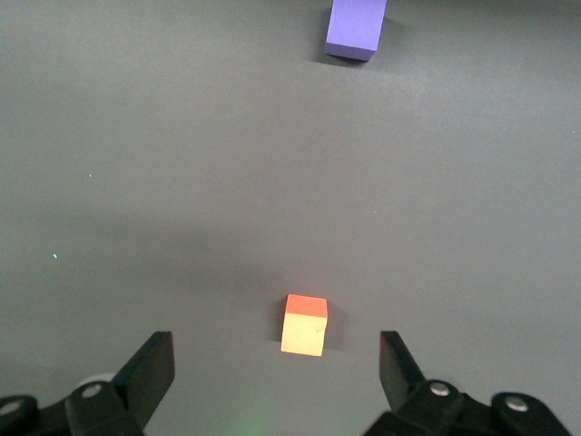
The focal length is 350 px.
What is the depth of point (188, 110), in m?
0.497
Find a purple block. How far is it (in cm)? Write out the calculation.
Position in the image: (357, 26)
Edges: (328, 22), (380, 32)
Span in the image = sqrt((380 - 328)^2 + (32 - 22)^2) = 53 px
True span: about 6.1 cm
Distance = focal length * true span / span in the image = 350 * 6.1 / 53 = 40.3 cm
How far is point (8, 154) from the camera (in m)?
0.528
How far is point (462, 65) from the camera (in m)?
0.463
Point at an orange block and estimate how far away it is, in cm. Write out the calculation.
Position in the image: (304, 326)
Edges: (300, 354), (309, 296)
Span in the image = sqrt((309 - 300)^2 + (354 - 296)^2) = 59 px
True span: about 8.5 cm
Distance = focal length * true span / span in the image = 350 * 8.5 / 59 = 50.4 cm
